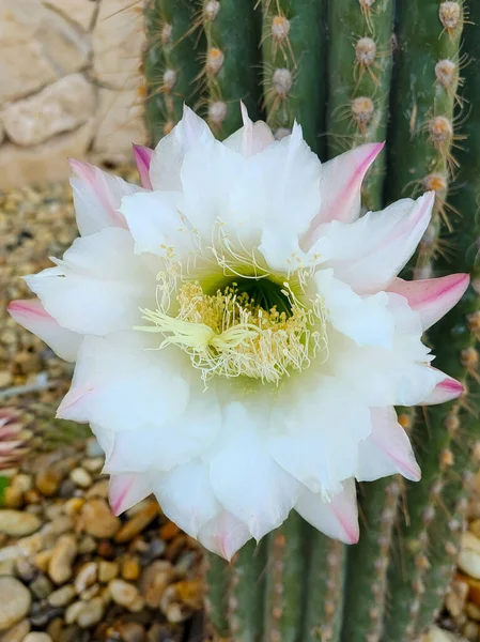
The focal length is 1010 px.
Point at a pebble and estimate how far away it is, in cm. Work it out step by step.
Pixel: (62, 559)
Opposite edges: (57, 583), (68, 535)
Size in pixels = sqrt((68 - 57)^2 + (583 - 535)^2) = 49 px
Real size: about 3.2 cm
Distance = focal length * real size / size in pixels = 1010 * 3.2 / 49 = 66.0 cm
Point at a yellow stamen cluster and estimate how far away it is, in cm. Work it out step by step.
Pixel: (240, 333)
Opposite edges: (143, 318), (325, 344)
Size in pixels = sqrt((325 - 143)^2 + (344 - 318)^2) = 184 px
Real size: about 6.8 cm
Distance = focal length * real size / size in pixels = 1010 * 6.8 / 184 = 37.3 cm
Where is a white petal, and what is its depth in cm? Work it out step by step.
Pixel: (250, 474)
Opposite edges: (230, 404), (267, 532)
Size in pixels = sqrt((267 - 230)^2 + (532 - 404)^2) = 133 px
Real size: about 4.6 cm
Distance = focal length * real size / size in pixels = 1010 * 4.6 / 133 = 34.9 cm
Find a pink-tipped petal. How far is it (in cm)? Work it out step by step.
Pixel: (377, 243)
Opposite edges: (335, 275), (434, 199)
Size in pixels = sqrt((434 - 335)^2 + (275 - 199)^2) = 125 px
Real size: about 4.2 cm
Distance = focal length * real size / size in pixels = 1010 * 4.2 / 125 = 33.9 cm
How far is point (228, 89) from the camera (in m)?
0.405
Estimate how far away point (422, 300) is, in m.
0.355
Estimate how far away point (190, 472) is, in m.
0.356
